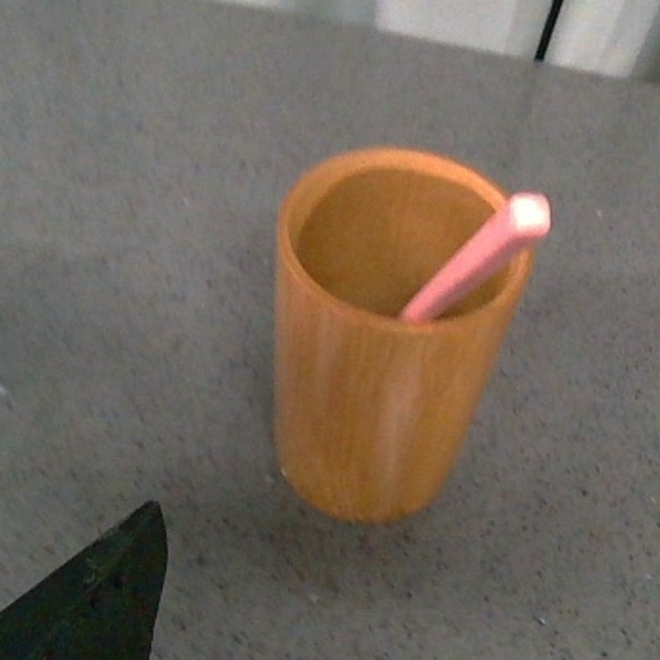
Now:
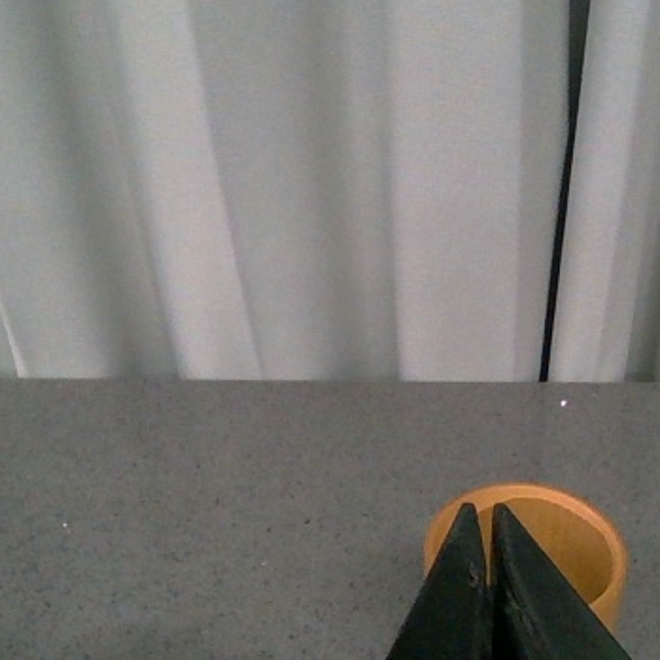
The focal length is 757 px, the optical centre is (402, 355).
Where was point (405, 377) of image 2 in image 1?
[381, 25]
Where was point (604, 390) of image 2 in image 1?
[604, 84]
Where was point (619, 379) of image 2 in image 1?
[624, 75]
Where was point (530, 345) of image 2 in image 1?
[534, 10]
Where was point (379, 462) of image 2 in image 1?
[335, 114]
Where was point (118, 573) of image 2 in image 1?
[13, 185]
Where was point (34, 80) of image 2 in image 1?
out of view
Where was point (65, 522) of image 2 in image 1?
out of view
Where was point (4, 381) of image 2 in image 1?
out of view
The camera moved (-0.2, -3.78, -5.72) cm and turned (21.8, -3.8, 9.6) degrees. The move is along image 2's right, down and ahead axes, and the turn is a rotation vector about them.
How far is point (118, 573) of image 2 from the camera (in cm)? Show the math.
Match in image 1: (13, 185)
Lens distortion: small
Without the rotation = (13, 185) rotated by (-21.8, 3.8, -9.6) degrees = (75, 538)
Shift in x = 75 - 118 = -43 px
Pixels from centre = 75 - 402 = -327 px
Depth = (focal length * move right - pixels from centre * move ahead) / shift = (757 * (-0.2) - (-327) * (-5.72)) / (-43) = (-151.4 - 1870.44) / (-43) = -2021.84 / (-43) = 47.0 cm
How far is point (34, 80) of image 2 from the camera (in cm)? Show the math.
Match in image 1: out of view, so can't triangulate
Estimated depth: about 53.6 cm
